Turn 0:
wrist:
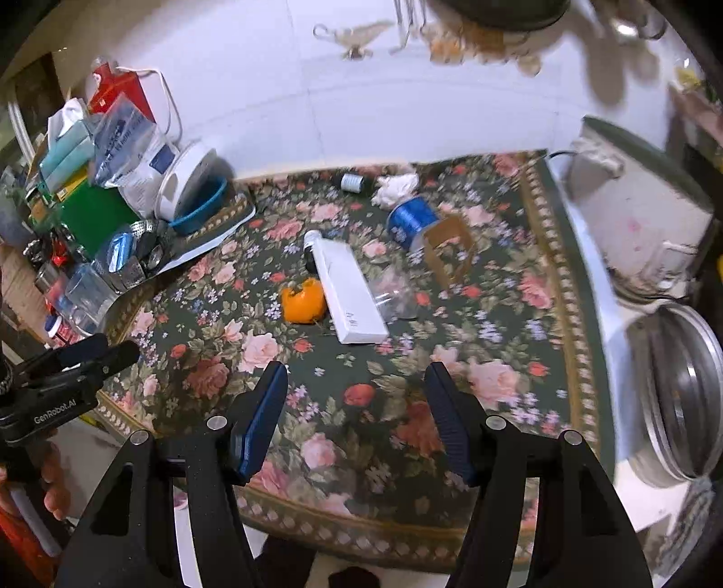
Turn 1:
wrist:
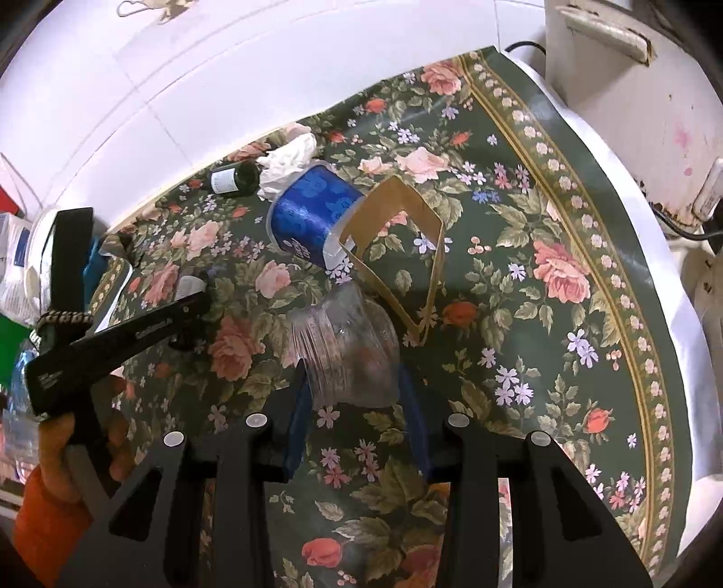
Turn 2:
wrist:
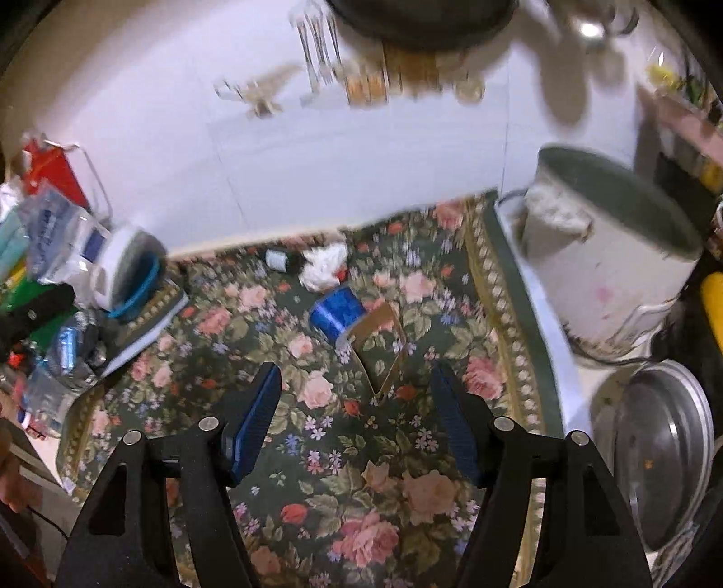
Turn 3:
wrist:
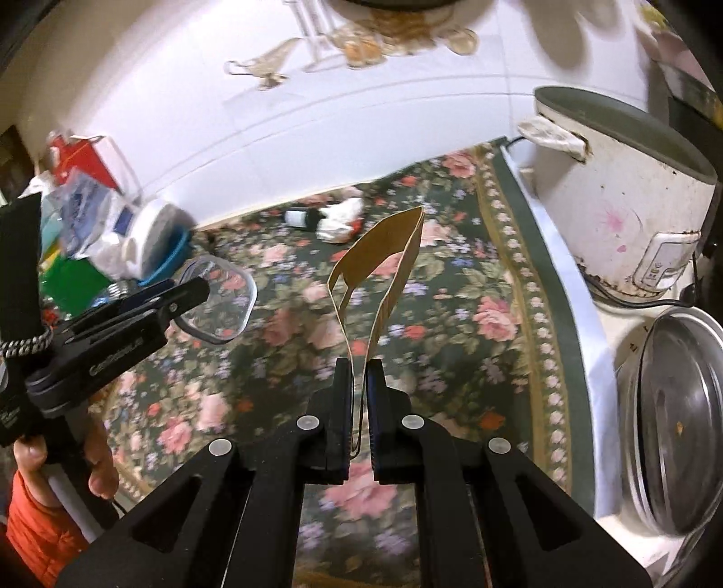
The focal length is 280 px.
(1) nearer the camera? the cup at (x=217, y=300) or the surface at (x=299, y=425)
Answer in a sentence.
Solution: It's the surface at (x=299, y=425).
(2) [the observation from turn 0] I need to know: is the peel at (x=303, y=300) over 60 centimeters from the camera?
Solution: No.
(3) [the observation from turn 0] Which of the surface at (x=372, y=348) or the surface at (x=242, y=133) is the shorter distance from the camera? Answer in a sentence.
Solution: That would be the surface at (x=372, y=348).
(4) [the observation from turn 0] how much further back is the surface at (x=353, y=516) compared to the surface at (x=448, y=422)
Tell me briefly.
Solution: Approximately 10.0 centimeters.
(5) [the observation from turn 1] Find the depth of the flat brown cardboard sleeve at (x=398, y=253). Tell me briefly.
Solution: 20.1 centimeters, roughly.
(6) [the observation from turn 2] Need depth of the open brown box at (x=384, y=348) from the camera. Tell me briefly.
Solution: Roughly 33.1 centimeters from the viewpoint.
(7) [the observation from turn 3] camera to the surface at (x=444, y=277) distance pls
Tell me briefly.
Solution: Estimated at 31.8 centimeters.
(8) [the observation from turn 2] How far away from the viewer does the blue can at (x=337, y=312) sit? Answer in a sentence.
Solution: The depth is 30.5 centimeters.
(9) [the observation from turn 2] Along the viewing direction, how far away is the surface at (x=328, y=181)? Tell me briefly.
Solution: Looks like 39.4 centimeters.
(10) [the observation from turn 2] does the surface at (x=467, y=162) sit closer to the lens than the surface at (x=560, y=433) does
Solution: No.
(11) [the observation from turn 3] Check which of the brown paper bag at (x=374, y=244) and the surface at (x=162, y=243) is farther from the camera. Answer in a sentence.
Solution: The surface at (x=162, y=243) sits farther back.
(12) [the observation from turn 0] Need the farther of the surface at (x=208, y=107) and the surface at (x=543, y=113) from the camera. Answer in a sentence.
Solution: The more distant is the surface at (x=208, y=107).
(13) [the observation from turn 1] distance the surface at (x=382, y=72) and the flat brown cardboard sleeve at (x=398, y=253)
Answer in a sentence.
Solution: It's about 22.7 centimeters.
